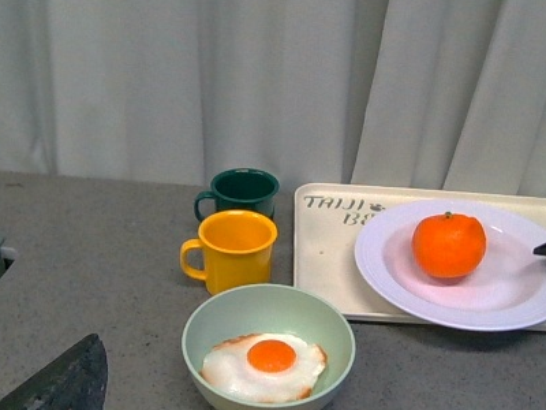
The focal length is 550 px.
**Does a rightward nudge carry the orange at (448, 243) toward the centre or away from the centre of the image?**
away from the centre

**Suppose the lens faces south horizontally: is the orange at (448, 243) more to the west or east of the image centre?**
west

